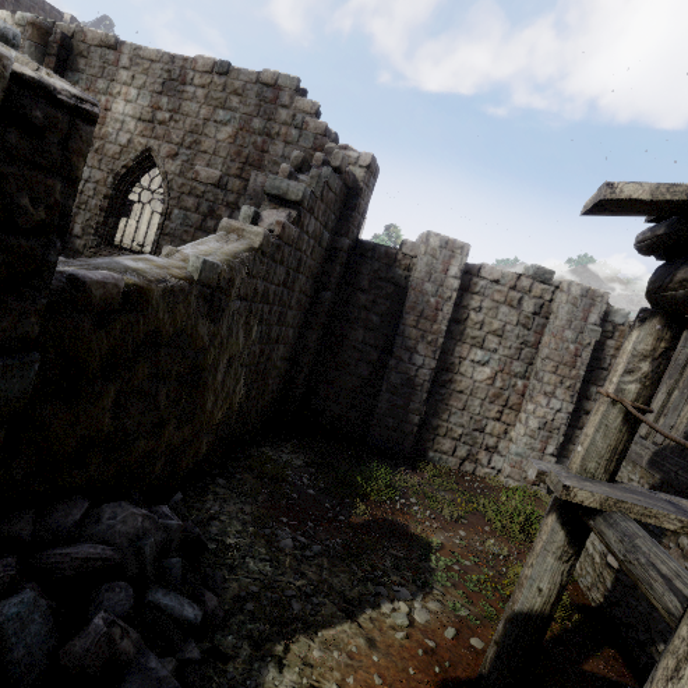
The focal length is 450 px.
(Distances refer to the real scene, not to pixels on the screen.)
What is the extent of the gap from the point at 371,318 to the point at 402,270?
1643 millimetres

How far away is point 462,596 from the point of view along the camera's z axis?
6.61 m

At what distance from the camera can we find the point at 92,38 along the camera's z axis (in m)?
12.8

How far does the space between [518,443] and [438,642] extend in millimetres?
8414

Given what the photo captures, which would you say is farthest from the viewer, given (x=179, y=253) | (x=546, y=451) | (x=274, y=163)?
(x=546, y=451)

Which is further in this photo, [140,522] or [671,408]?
[671,408]

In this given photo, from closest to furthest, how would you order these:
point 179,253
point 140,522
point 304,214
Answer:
point 140,522 < point 179,253 < point 304,214

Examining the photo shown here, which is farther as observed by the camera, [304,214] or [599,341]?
[599,341]

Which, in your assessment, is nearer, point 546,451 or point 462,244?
point 462,244

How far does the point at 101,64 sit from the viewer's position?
12915 mm

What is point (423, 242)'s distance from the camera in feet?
40.1

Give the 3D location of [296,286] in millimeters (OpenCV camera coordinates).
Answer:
(-1060, -1303, 10101)

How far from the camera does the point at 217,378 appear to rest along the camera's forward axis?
7.56 metres

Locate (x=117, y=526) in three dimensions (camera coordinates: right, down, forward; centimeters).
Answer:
(-234, 189, 473)

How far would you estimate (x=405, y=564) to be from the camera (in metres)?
7.17

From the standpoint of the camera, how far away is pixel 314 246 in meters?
10.3

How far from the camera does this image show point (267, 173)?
39.6ft

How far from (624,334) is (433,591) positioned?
10319 millimetres

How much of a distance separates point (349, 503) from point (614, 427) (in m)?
5.51

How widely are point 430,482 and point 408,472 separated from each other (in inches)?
25.6

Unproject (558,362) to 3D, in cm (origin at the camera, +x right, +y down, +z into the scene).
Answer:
(618, 51, 1267)

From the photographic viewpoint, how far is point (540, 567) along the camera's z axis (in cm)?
457

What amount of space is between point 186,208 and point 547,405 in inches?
461
